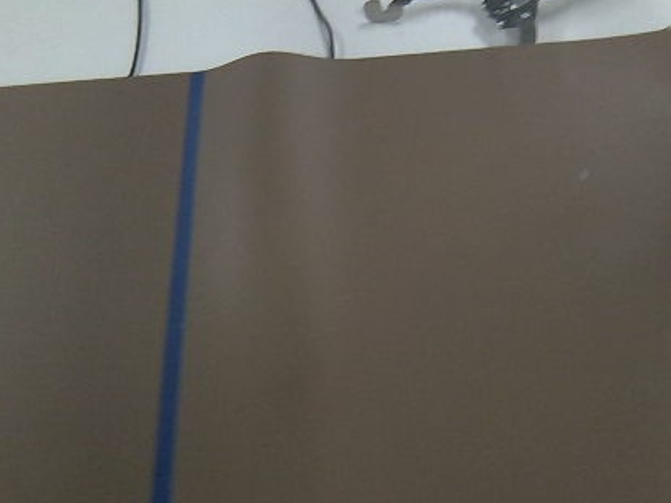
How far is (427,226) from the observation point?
0.433m

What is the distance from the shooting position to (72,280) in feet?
1.483

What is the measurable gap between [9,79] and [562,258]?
524 millimetres

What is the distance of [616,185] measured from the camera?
16.79 inches

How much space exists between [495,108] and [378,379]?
0.187m

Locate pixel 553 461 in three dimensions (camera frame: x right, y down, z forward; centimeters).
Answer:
(10.5, 10.1, 35.6)

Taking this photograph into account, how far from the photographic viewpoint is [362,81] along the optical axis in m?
0.494

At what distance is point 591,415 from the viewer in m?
0.364

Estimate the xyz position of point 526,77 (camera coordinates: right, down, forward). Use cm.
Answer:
(11.9, -10.9, 47.6)

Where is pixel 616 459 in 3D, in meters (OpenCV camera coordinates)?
(0.134, 0.100, 0.351)

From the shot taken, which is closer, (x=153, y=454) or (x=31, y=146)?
(x=153, y=454)

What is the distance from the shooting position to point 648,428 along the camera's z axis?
35.6cm

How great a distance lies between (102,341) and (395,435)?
17.2 centimetres

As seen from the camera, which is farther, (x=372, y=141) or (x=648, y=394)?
(x=372, y=141)

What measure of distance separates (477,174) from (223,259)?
0.156m

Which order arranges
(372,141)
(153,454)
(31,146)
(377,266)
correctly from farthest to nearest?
(31,146) → (372,141) → (377,266) → (153,454)

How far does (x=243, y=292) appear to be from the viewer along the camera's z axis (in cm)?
43.1

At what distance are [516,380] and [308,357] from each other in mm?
110

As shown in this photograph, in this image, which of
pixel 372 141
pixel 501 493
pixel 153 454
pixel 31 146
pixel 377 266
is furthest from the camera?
pixel 31 146

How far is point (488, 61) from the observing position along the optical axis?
1.598ft

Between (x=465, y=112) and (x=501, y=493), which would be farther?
(x=465, y=112)

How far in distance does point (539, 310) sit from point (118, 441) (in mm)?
230

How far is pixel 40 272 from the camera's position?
459mm
